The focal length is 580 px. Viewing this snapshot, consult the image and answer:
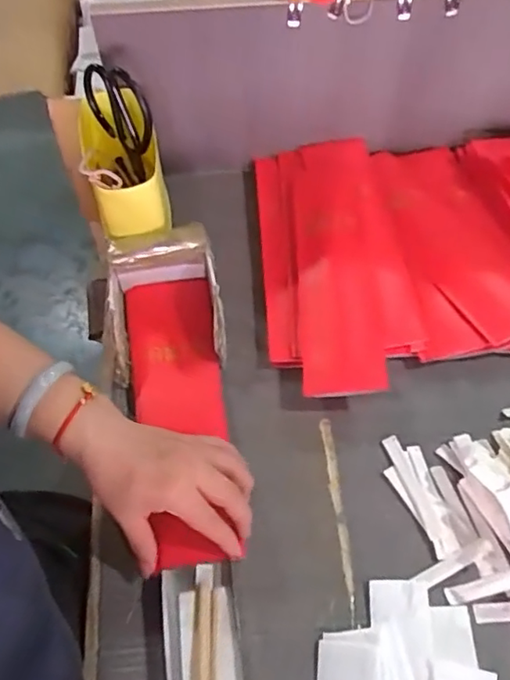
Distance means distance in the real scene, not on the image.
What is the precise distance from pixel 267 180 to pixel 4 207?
118.1 cm

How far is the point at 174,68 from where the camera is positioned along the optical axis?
1.949 feet

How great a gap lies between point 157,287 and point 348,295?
0.647 ft

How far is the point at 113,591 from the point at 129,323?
248mm

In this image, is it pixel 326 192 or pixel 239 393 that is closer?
pixel 239 393

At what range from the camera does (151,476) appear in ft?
1.368

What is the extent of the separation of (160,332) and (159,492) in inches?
7.69

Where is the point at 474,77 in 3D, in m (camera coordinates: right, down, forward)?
(0.251, -0.300, 0.659)

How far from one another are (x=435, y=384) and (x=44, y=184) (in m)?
1.358

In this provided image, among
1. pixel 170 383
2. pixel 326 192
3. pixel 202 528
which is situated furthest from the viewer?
pixel 326 192

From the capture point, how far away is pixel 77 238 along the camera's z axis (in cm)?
154.2

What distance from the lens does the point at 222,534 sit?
17.34 inches

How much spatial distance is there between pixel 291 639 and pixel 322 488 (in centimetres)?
11.8

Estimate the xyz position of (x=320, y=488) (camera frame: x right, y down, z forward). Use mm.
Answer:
(56, 127, 494)

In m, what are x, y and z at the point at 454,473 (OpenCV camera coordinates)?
(0.172, 0.115, 0.499)

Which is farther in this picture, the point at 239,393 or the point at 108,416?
the point at 239,393

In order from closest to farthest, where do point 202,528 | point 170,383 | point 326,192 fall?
point 202,528, point 170,383, point 326,192

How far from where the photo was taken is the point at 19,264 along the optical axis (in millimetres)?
1543

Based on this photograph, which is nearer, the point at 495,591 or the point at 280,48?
the point at 495,591

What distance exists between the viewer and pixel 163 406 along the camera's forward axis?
525 mm

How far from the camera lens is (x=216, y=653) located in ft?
1.396

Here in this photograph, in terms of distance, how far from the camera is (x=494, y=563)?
1.505ft

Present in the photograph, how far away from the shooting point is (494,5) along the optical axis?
0.570m
